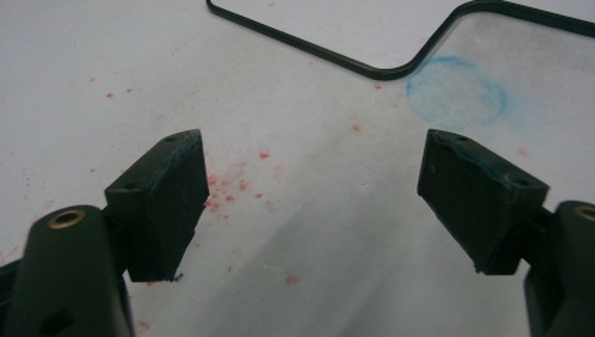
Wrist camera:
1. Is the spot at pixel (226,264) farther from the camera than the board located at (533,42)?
No
